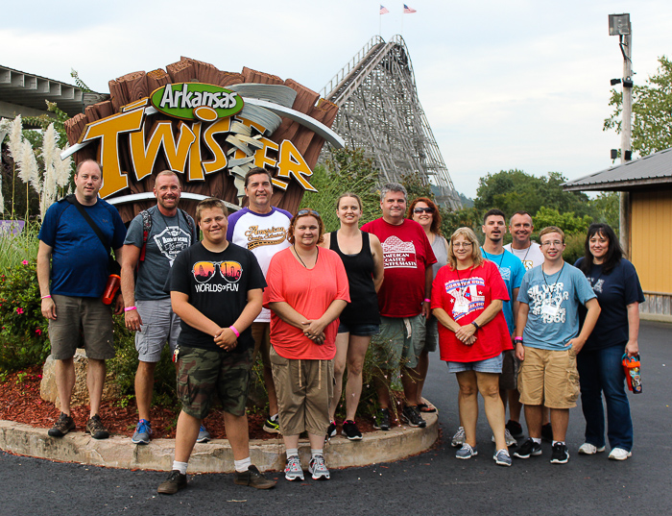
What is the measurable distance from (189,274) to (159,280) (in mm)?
689

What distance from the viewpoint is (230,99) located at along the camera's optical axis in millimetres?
6059

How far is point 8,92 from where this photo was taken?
24703 millimetres

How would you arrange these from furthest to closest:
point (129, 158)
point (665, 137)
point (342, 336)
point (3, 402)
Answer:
1. point (665, 137)
2. point (129, 158)
3. point (3, 402)
4. point (342, 336)

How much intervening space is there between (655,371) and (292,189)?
5.36 m

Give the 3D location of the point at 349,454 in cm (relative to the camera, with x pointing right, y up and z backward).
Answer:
(10, -142, -400)

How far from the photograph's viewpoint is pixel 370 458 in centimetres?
405

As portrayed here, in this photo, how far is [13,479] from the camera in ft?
11.8

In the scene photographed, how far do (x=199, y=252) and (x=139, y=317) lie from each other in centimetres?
85

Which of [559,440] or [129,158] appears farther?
[129,158]

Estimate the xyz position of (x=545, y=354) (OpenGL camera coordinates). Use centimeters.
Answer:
(156, -71, -412)

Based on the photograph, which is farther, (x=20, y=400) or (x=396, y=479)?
(x=20, y=400)

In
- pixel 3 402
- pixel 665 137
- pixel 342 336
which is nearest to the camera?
pixel 342 336

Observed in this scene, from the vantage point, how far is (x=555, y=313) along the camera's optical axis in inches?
162

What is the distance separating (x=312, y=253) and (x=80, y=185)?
1756 mm

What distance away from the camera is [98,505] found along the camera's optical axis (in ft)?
10.5

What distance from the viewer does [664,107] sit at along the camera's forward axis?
92.8ft

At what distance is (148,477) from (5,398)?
208 centimetres

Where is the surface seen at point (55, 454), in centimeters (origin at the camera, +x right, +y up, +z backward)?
(-201, -141, -396)

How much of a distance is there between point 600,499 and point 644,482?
506mm

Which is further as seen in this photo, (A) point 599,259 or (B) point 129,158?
(B) point 129,158

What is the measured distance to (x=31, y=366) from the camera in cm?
542

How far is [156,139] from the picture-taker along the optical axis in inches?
231
